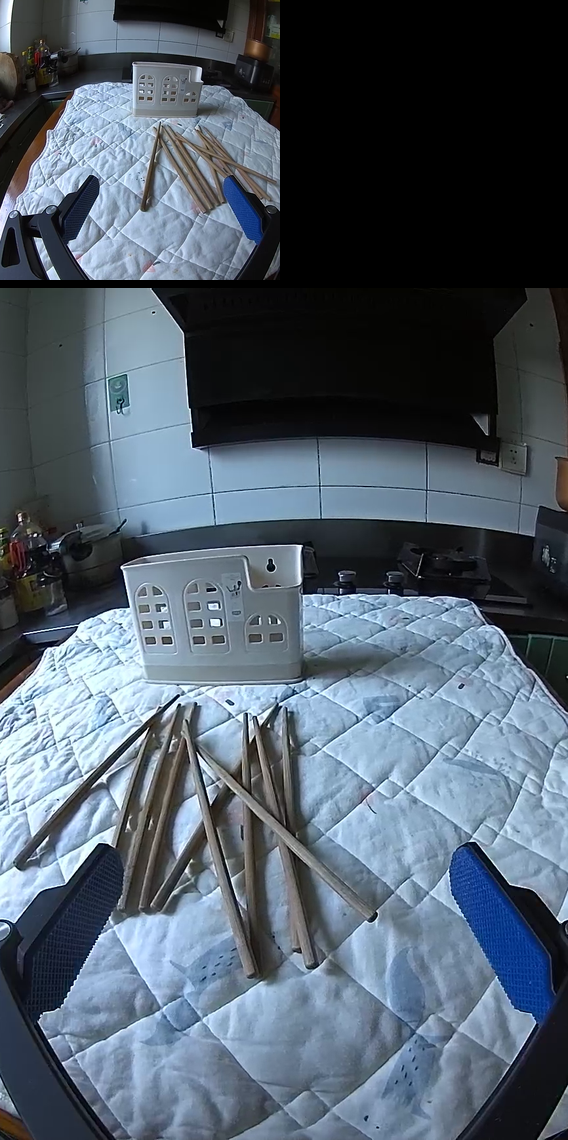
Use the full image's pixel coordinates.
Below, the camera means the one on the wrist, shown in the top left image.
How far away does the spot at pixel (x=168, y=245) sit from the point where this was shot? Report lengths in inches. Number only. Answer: 6.4
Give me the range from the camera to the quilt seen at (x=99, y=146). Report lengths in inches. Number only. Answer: 12.7
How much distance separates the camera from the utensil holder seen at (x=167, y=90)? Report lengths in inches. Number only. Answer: 14.8
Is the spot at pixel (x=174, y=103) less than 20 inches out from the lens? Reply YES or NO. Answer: YES
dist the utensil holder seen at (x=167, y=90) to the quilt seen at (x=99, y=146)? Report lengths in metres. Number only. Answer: 0.215
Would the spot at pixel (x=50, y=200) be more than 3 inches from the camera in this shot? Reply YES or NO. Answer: YES
